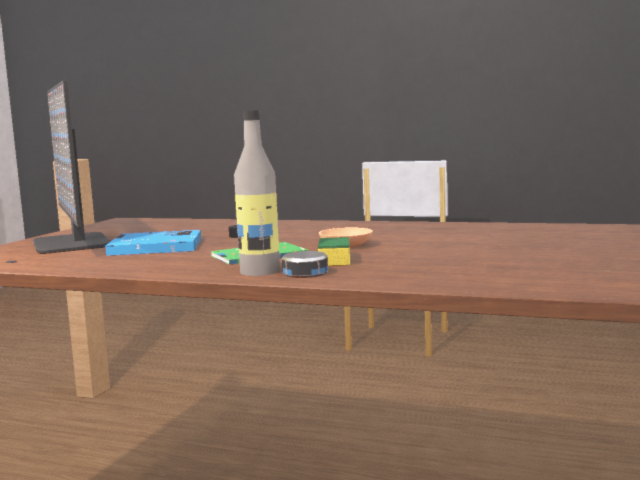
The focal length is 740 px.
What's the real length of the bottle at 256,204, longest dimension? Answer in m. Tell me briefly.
Looks like 0.3 meters.
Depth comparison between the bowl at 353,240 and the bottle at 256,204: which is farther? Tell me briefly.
Probably the bowl.
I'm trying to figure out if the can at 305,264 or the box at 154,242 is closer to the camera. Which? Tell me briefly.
The can is nearer.
